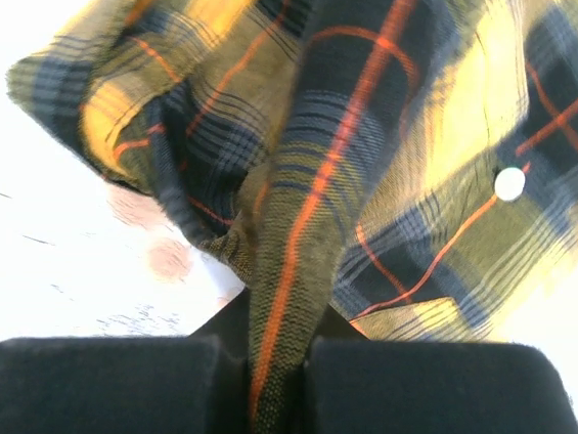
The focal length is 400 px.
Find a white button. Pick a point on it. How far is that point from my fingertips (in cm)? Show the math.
Where the fingertips would meet: at (281, 268), depth ≈ 14.9 cm
White button: at (510, 180), depth ≈ 18.9 cm
Forward = object depth - fingertip depth = 18.9 - 14.9 = 4.0 cm
Right of the fingertips ≈ 10.9 cm
Down from the fingertips ≈ -3.6 cm
Distance = √(forward² + right² + down²) = √(4.0² + 10.9² + (-3.6)²) = 12.2 cm
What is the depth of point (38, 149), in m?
0.205
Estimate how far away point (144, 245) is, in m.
0.222
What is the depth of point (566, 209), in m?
0.194
